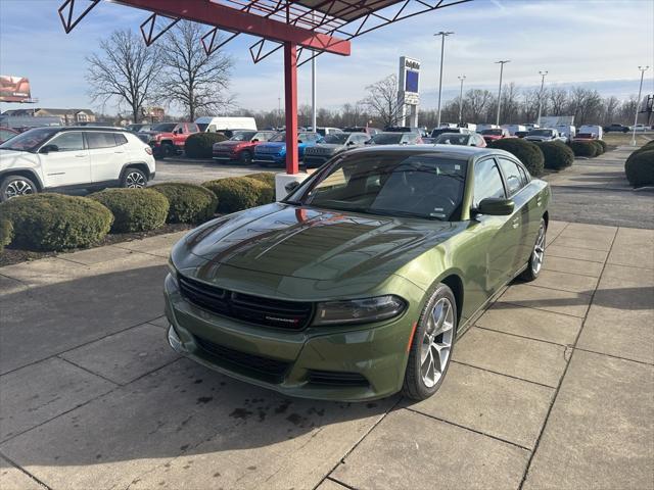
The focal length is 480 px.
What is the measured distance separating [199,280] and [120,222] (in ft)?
17.3

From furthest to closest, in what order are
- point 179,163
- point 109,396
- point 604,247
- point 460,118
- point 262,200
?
point 460,118
point 179,163
point 262,200
point 604,247
point 109,396

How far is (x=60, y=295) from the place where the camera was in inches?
195

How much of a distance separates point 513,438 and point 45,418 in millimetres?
2756

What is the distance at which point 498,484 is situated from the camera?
7.84ft

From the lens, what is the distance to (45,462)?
2.52 meters

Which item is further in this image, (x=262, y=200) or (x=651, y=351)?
(x=262, y=200)

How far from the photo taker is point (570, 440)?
2744 millimetres

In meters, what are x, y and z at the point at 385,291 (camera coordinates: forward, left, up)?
(2.62, -0.32, -0.25)

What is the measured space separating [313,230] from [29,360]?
7.67 feet

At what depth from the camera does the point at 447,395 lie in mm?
3188

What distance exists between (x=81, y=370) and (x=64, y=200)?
13.7ft

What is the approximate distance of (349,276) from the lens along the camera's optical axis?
2.70 metres

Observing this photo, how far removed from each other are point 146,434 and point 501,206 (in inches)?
111

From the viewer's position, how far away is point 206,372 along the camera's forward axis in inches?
136

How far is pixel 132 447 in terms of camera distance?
2.63 m

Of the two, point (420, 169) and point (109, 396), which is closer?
point (109, 396)

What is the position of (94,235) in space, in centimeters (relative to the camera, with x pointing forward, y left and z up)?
(683, 328, 14)

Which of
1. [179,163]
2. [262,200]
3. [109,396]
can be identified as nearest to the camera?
[109,396]

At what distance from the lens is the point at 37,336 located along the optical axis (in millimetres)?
4012

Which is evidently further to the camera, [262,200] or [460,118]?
[460,118]

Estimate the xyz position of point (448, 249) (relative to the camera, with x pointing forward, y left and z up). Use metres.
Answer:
(3.19, -0.80, -0.03)

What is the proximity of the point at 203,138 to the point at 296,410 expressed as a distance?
23.1 m
